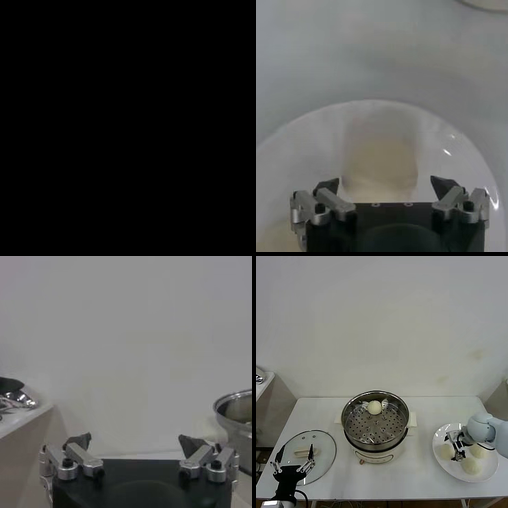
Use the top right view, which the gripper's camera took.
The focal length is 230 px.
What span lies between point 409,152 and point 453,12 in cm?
17.5

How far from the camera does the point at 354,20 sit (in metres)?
0.242

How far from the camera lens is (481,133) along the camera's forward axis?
0.282 metres

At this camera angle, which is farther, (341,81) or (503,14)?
(503,14)

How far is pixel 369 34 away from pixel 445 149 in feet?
0.505

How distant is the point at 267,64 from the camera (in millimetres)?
220

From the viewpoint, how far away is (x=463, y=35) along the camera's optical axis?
0.277 m

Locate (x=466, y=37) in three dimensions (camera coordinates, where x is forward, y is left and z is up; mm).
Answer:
(278, -103, 108)

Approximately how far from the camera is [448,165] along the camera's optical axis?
10.33 inches

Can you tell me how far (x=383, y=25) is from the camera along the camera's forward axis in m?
0.251

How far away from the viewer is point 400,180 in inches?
9.77

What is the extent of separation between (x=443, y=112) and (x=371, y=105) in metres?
0.090

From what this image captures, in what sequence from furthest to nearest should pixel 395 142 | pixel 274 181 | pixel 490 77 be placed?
pixel 490 77 > pixel 395 142 > pixel 274 181

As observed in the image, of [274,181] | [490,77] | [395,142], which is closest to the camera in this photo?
[274,181]

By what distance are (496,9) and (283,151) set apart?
0.996 ft

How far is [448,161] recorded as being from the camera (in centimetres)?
26.2

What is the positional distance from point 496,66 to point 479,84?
0.114ft

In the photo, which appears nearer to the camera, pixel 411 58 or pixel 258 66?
pixel 258 66

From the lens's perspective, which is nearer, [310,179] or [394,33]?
[310,179]

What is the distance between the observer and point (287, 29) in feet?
0.738

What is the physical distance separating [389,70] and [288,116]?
0.119 m

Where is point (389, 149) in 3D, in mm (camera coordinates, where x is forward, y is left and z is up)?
(245, -8, -26)

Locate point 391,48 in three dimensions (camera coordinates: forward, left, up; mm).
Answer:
(253, -11, 86)
